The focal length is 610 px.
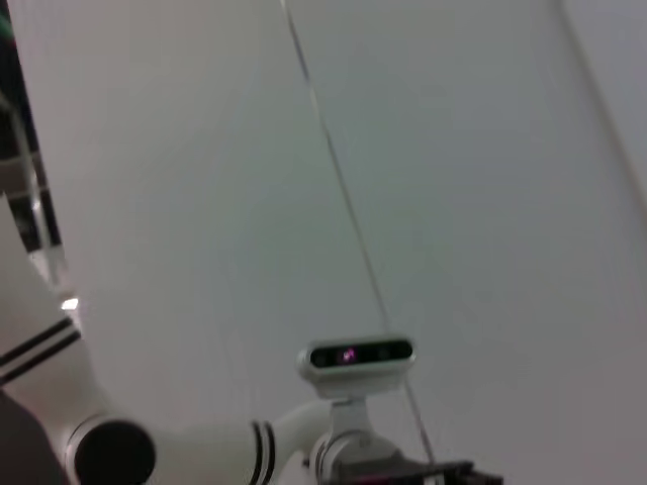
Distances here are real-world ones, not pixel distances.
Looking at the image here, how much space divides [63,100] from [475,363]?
2.227 ft

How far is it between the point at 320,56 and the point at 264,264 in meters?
0.304

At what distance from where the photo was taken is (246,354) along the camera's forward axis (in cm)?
83.6

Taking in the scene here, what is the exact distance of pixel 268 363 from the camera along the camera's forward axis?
0.834 metres

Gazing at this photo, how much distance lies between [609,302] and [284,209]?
45.2cm

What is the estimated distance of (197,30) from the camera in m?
0.867

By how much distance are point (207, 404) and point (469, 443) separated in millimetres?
351

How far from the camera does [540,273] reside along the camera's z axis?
82.8cm

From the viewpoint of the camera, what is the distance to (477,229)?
0.839 meters

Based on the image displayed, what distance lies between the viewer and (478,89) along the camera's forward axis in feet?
2.782

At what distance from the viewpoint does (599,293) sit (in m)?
0.819

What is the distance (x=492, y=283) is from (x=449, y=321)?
0.079 metres

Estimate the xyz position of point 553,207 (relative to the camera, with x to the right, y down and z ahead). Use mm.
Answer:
(301, -49, 832)

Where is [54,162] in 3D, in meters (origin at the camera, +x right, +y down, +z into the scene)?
(-0.390, -0.116, 0.873)

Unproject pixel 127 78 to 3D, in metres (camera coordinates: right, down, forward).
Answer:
(-0.285, -0.234, 0.870)

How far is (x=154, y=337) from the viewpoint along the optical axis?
0.845 meters

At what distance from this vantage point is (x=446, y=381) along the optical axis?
822mm

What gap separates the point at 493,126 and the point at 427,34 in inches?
6.22
